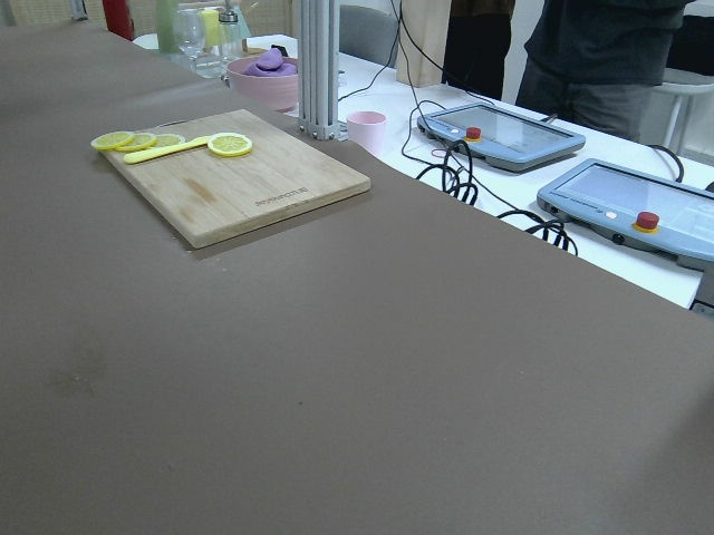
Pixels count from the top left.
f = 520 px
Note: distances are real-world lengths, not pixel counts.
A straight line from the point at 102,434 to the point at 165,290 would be 0.159 m long.
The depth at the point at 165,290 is 0.479 m.
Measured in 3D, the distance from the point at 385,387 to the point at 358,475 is 0.077 m.
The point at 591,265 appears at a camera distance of 0.536 m.
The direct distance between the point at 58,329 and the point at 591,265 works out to 0.507 m.
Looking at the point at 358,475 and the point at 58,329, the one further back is the point at 58,329.
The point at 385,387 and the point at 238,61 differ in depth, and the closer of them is the point at 385,387.
